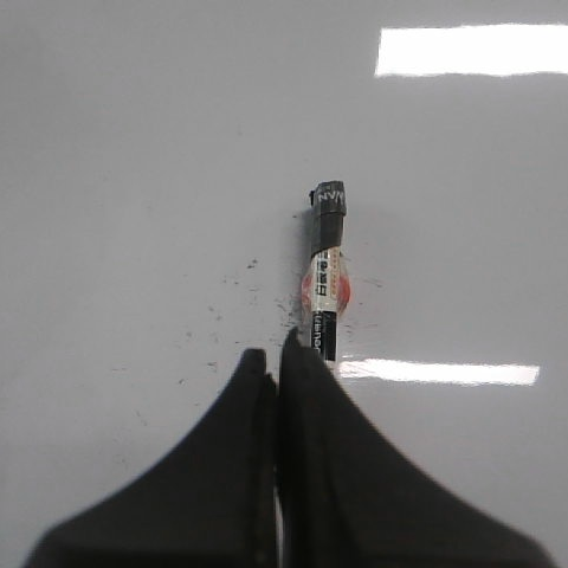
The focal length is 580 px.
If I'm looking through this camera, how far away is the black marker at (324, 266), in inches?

13.3

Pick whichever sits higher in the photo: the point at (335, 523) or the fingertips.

the fingertips

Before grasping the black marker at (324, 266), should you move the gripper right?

yes

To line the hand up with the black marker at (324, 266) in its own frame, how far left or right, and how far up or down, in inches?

right by 1.1 and down by 2.0

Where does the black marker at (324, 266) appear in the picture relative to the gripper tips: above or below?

above

